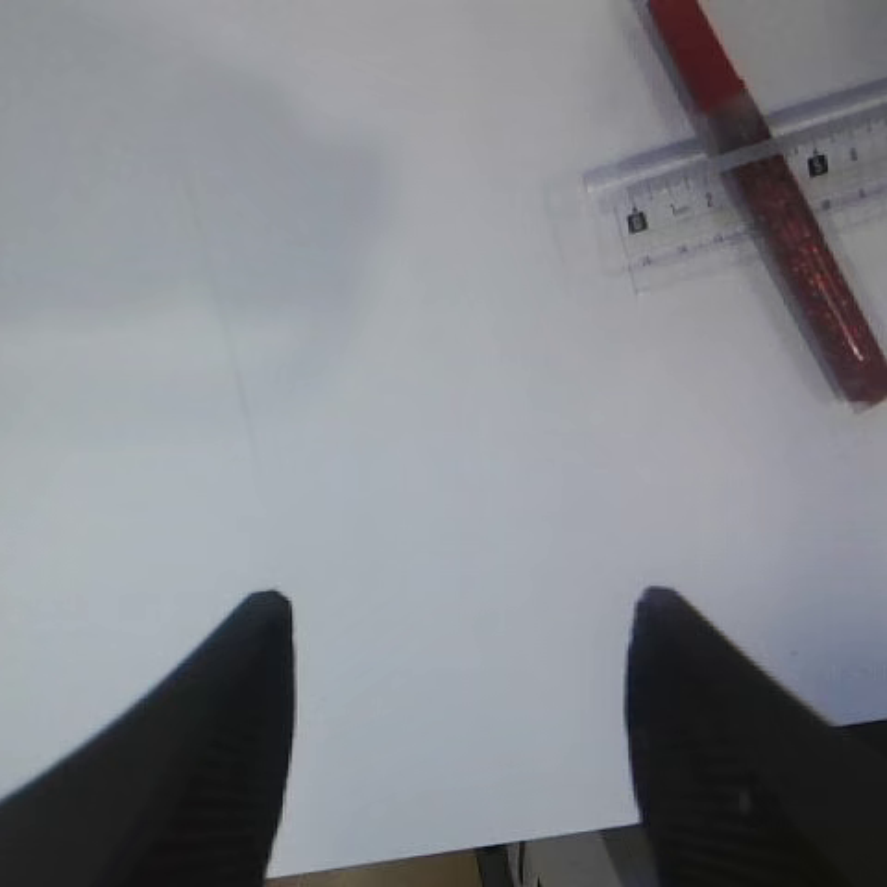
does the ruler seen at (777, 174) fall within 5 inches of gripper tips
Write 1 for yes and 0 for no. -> 0
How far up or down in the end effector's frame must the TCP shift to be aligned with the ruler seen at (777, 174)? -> up: 1.7 inches
